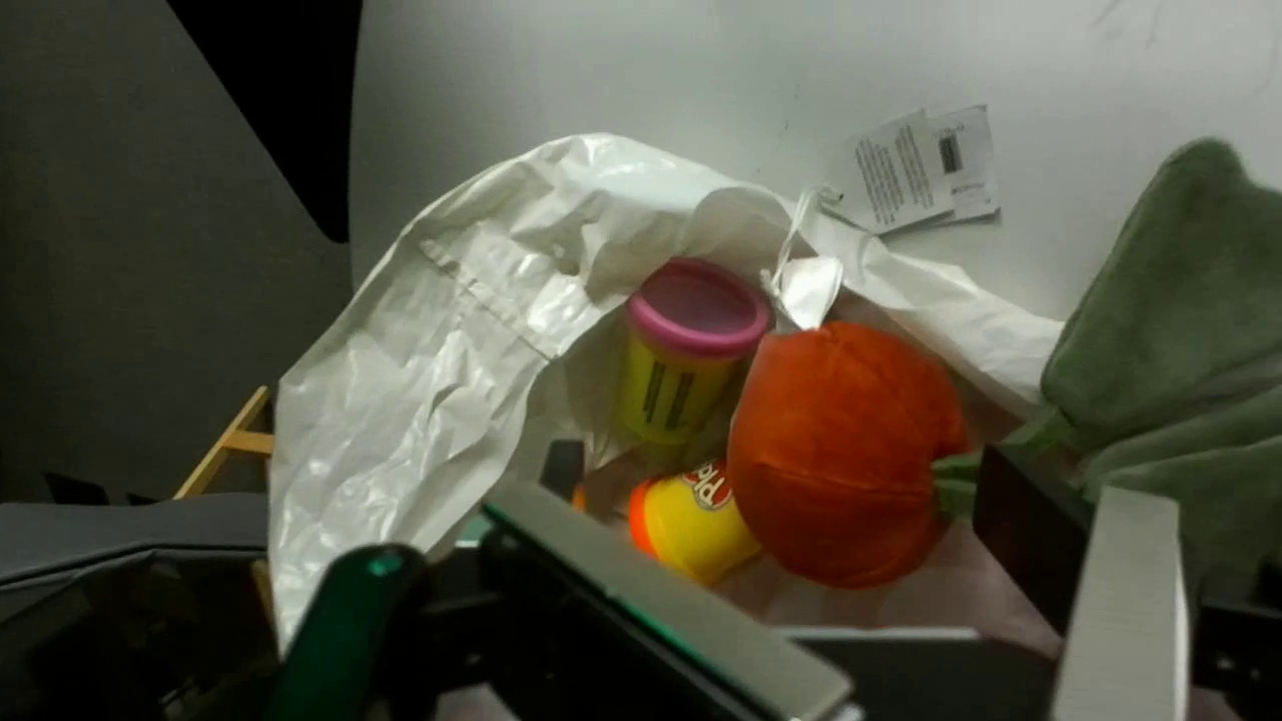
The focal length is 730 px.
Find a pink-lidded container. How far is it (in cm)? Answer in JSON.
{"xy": [670, 390], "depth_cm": 25.6}
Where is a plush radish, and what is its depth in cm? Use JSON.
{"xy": [842, 451], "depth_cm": 20.4}
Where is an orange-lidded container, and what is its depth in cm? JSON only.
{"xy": [702, 525], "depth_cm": 26.9}
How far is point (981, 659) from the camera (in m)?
0.089
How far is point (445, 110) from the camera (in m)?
0.318
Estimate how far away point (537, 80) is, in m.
0.293
